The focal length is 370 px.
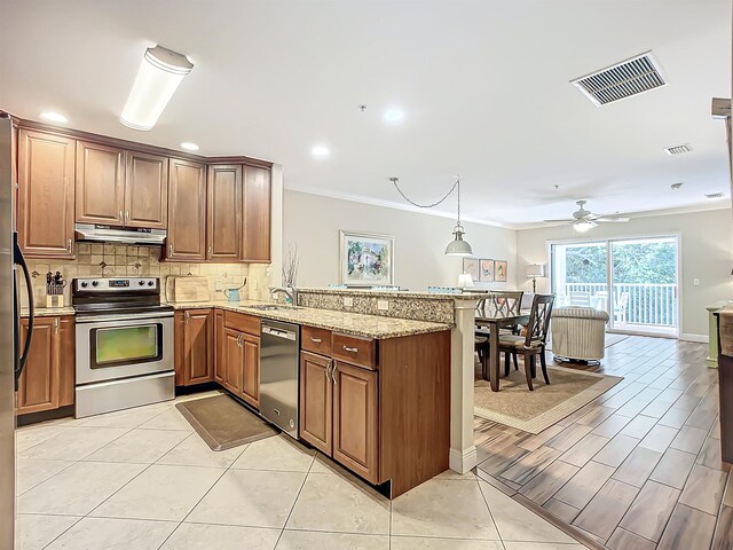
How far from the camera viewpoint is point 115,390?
323 centimetres

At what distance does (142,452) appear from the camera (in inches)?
98.8

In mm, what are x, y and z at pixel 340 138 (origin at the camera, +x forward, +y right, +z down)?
(3545, -245, -1299)

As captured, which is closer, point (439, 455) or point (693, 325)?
point (439, 455)

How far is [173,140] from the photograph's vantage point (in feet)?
11.6

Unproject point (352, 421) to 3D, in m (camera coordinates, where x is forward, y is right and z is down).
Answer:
(2.10, -0.08, 0.82)

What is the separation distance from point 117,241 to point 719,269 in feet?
30.1

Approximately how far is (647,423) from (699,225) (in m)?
5.90

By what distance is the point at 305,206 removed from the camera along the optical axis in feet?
18.1

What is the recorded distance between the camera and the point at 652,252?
750 cm

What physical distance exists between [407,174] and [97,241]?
11.2ft

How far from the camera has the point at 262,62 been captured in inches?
89.3

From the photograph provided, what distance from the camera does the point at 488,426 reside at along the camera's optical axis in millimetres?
2949

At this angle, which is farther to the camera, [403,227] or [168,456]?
[403,227]

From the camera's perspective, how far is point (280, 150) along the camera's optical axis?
3893 mm

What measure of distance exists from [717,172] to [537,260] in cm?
463

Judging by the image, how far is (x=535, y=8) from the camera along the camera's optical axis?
180cm

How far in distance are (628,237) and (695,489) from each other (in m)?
6.90

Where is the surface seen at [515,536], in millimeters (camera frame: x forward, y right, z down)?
(1712, 685, 1199)

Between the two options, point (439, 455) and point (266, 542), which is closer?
point (266, 542)

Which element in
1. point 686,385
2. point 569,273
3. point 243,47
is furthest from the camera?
point 569,273

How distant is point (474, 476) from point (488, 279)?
23.1ft

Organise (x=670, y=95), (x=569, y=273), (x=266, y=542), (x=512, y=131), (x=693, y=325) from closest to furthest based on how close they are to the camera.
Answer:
(x=266, y=542), (x=670, y=95), (x=512, y=131), (x=693, y=325), (x=569, y=273)
